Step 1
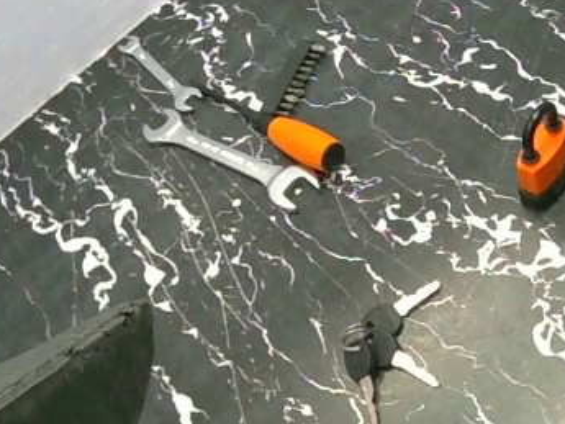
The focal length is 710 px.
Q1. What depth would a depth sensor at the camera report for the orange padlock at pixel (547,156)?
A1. Approximately 40.2 cm.

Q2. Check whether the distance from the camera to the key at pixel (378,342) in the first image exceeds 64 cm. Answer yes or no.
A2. no

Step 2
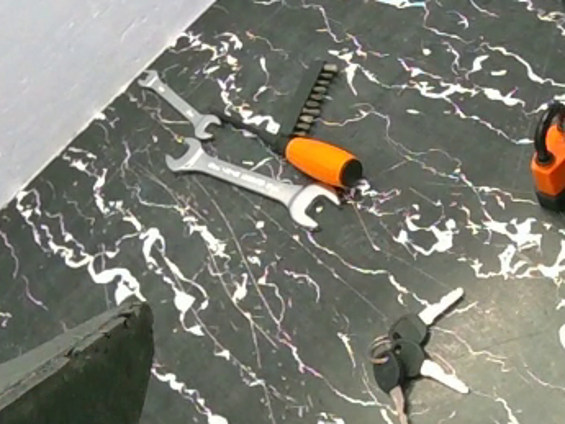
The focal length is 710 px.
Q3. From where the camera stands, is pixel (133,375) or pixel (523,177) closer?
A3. It's pixel (133,375).

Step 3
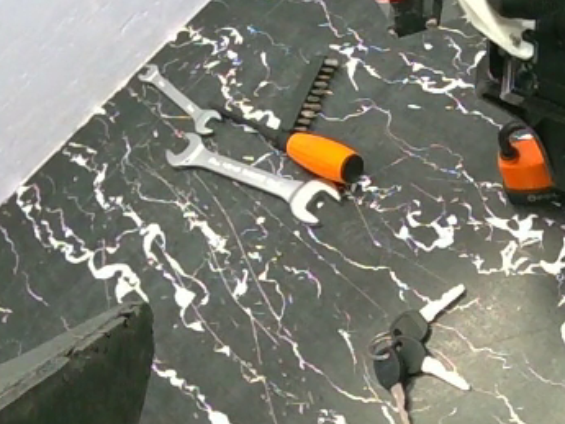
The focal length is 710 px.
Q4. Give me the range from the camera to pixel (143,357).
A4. About 15.1 cm from the camera.

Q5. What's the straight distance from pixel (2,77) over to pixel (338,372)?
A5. My estimate is 41.0 cm.

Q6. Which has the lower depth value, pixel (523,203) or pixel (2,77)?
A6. Pixel (523,203), I think.

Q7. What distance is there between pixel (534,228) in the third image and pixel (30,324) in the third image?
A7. About 40.7 cm, straight-line.

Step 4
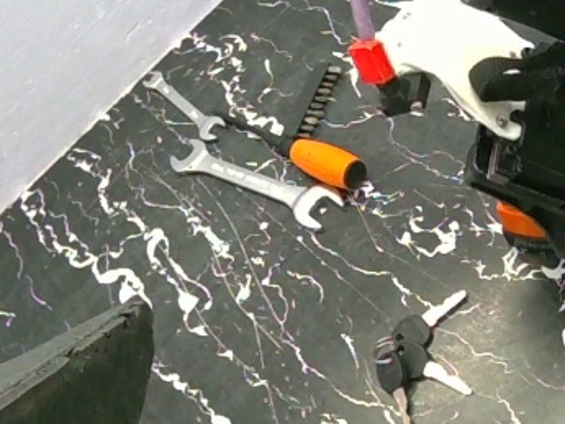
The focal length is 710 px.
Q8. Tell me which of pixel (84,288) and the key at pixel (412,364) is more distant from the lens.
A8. I think pixel (84,288).

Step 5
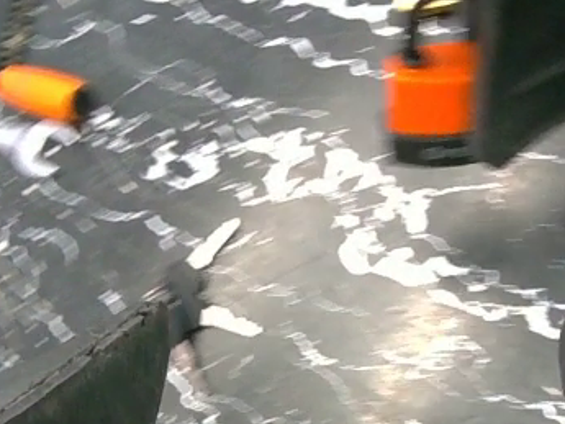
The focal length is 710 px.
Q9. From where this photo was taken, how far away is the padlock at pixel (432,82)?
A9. The padlock at pixel (432,82) sits about 23.3 cm away.

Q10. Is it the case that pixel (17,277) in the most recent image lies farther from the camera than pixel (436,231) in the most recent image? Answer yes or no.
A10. yes

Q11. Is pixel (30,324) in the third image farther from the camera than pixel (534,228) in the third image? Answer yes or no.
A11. yes

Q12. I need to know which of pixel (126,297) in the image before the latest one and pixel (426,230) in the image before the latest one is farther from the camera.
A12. Pixel (126,297) in the image before the latest one sits farther back.

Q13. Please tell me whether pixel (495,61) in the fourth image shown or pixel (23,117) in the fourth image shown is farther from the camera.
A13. I'd go with pixel (23,117) in the fourth image shown.

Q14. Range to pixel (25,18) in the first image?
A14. Roughly 64.9 cm from the viewpoint.

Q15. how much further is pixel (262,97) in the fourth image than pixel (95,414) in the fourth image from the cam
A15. Pixel (262,97) in the fourth image sits 49.7 cm further back.

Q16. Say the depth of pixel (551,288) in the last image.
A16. I'd say 34.6 cm.

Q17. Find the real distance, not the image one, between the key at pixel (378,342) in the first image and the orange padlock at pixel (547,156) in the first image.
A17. They're about 15.0 cm apart.

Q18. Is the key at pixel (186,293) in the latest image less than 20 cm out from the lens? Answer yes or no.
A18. no

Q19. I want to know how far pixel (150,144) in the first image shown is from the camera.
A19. It's roughly 60.4 cm from the lens.

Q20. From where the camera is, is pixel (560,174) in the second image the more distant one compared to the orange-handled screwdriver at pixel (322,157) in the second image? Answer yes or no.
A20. no

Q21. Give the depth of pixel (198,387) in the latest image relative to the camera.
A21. 38.4 cm, roughly.

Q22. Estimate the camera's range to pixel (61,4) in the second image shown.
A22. Estimated at 65.1 cm.

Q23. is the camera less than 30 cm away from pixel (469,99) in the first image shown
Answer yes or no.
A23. no

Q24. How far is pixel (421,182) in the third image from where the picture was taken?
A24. 48.7 cm from the camera.

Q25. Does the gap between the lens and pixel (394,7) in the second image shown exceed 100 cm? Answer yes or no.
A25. no

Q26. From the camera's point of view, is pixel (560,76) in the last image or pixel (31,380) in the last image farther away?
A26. Pixel (560,76) in the last image is deeper.

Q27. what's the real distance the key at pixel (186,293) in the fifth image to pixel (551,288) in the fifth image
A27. About 19.7 cm apart.

